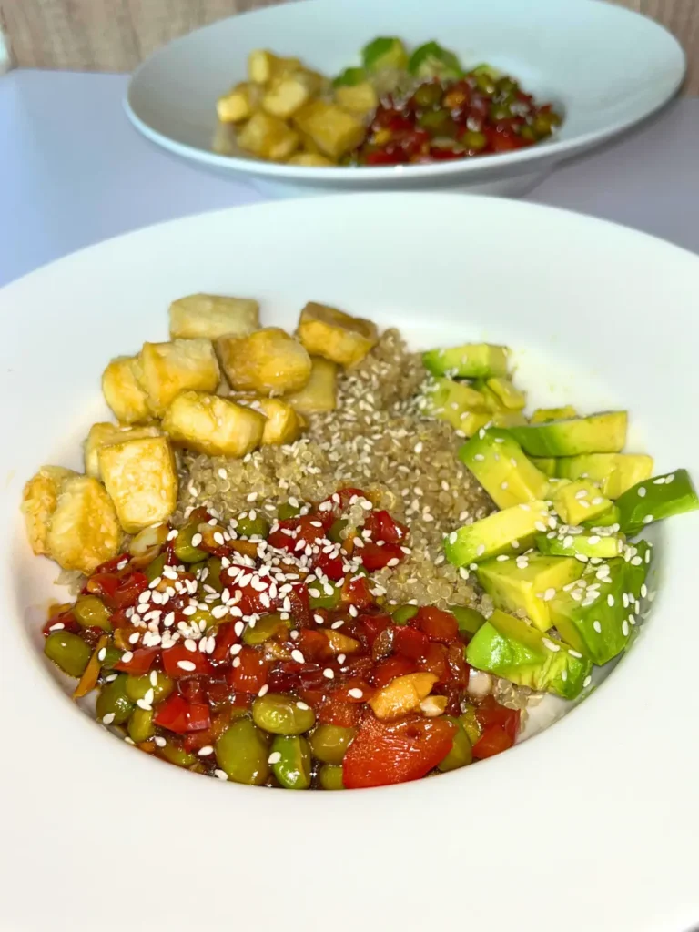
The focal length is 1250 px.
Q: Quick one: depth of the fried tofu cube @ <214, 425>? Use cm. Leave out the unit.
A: 34.3
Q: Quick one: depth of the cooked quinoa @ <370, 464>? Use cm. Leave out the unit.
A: 35.2
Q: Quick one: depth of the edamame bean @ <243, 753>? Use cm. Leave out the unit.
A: 29.0
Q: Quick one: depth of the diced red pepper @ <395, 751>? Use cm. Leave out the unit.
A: 28.6
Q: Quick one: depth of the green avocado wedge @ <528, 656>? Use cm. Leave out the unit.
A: 30.0
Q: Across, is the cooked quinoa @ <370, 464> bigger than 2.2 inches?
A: yep
